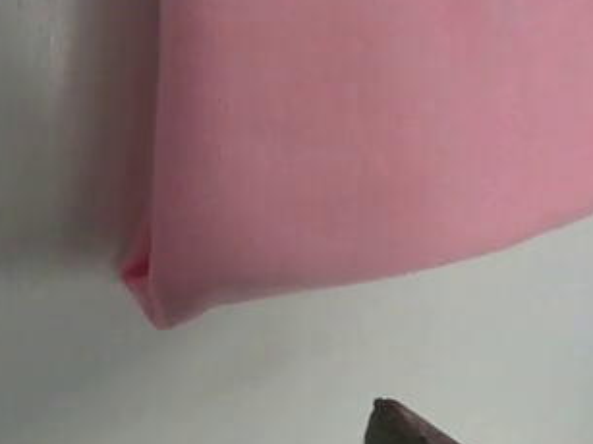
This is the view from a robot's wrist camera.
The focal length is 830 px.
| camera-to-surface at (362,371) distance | 21.9 centimetres |
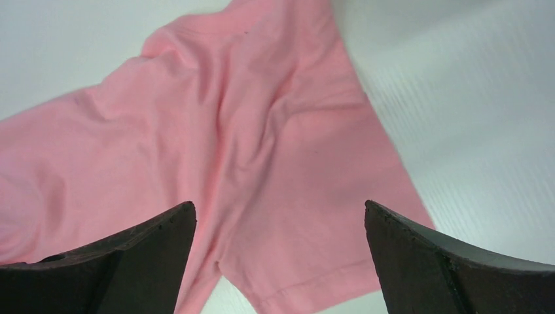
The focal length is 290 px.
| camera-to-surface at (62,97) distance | 29.2 centimetres |
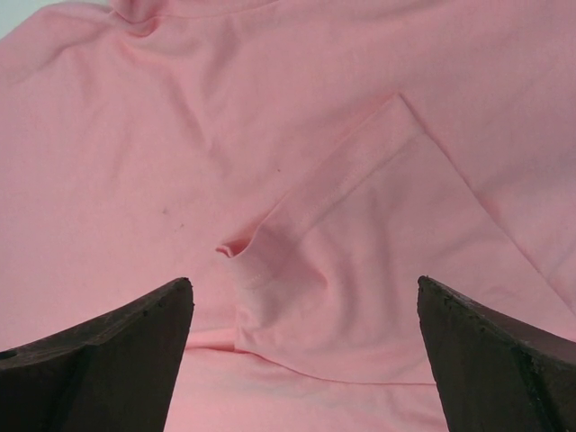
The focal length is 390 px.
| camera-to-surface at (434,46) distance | 18.1 centimetres |
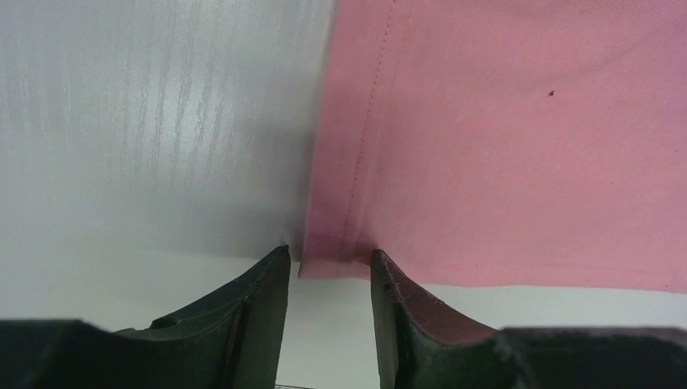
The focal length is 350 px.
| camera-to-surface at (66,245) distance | 13.7 centimetres |
